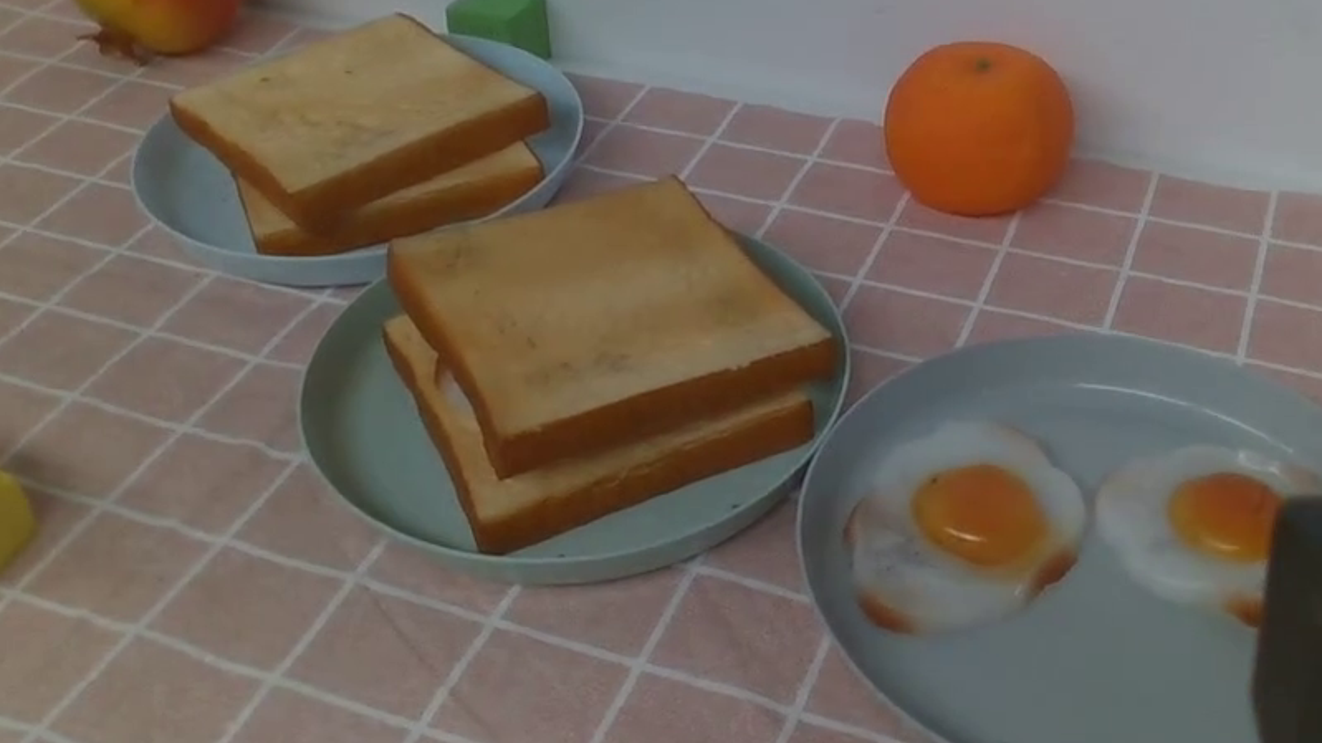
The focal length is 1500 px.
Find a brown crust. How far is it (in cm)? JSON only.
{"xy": [760, 437], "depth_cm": 49.1}
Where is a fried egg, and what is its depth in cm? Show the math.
Pixel: (965, 525)
Endpoints: (850, 548), (1085, 499)
Apparent size = sqrt((1085 - 850)^2 + (548 - 499)^2) = 240 px
Real size: about 7.7 cm
Depth = focal length * real size / apparent size = 1500 * 7.7 / 240 = 48.1 cm
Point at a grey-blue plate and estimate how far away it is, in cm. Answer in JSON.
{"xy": [1082, 699], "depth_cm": 41.5}
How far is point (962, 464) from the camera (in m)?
0.483
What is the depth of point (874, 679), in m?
0.419
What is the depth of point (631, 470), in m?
0.474
